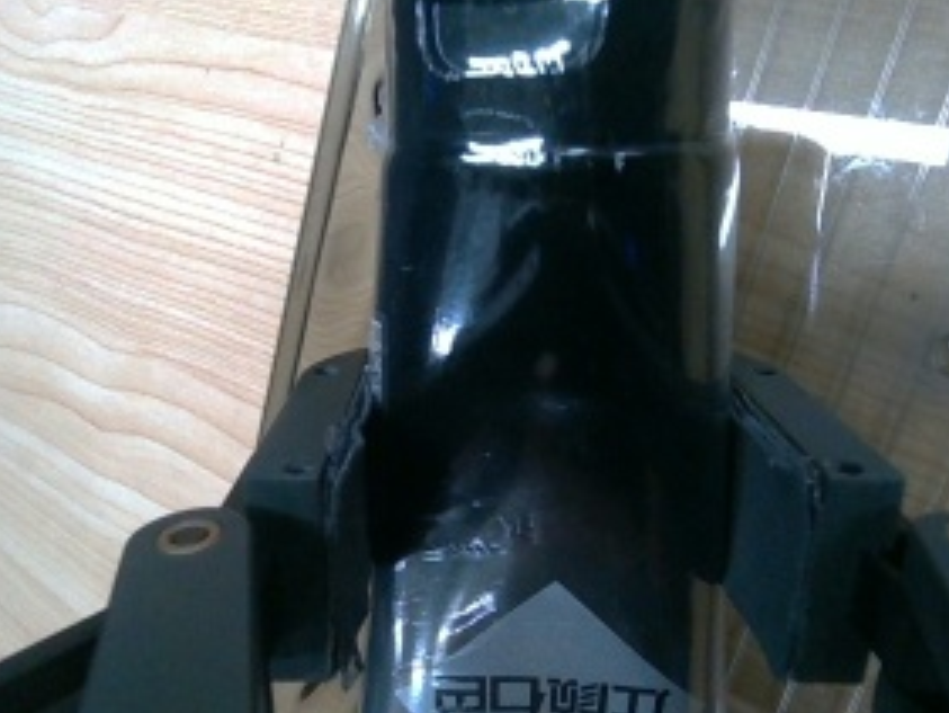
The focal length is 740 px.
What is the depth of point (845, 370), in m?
0.129
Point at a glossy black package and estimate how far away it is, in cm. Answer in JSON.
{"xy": [552, 322], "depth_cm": 7.6}
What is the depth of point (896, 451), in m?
0.126
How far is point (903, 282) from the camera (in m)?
0.123
